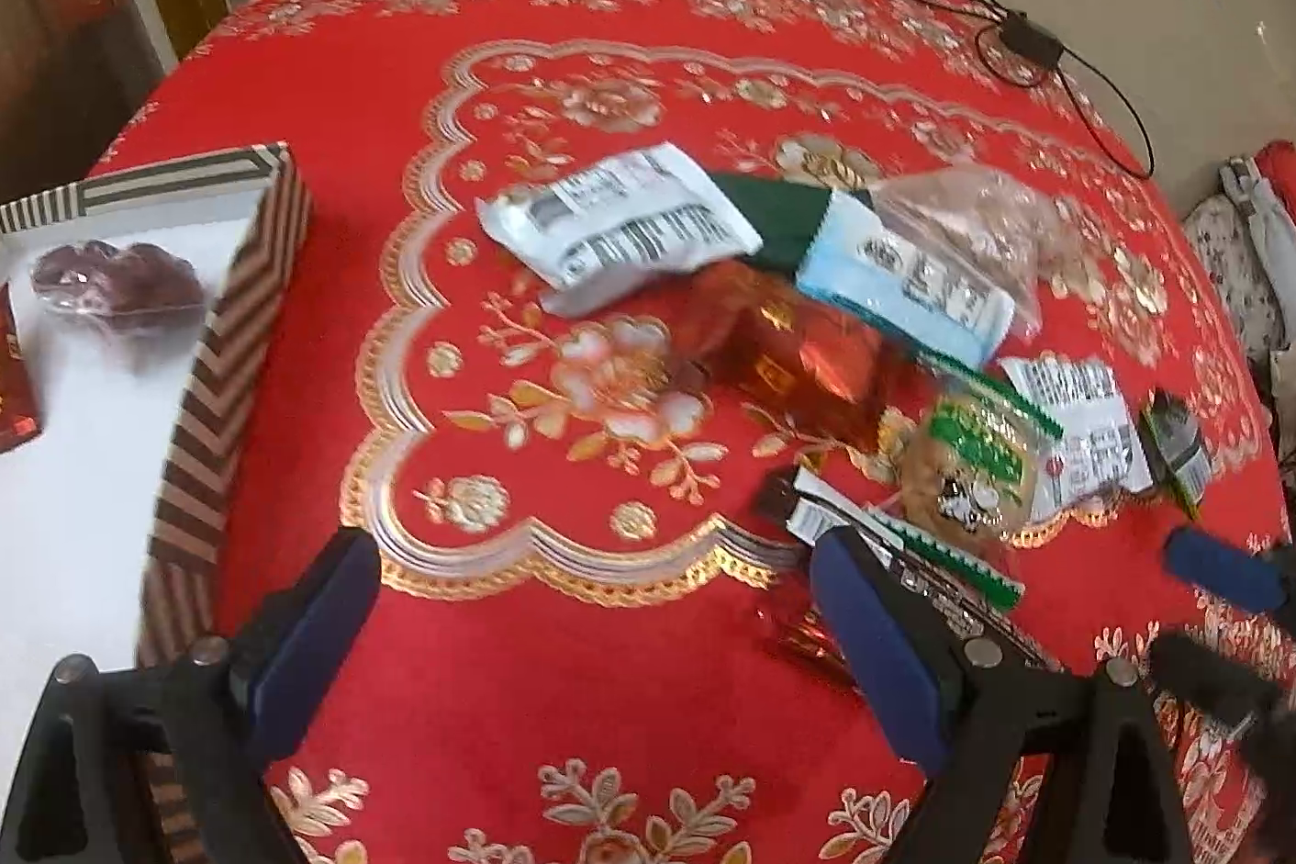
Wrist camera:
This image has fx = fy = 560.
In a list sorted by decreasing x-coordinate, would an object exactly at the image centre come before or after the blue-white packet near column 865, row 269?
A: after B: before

A

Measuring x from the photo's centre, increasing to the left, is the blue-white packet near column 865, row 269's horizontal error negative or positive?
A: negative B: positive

A

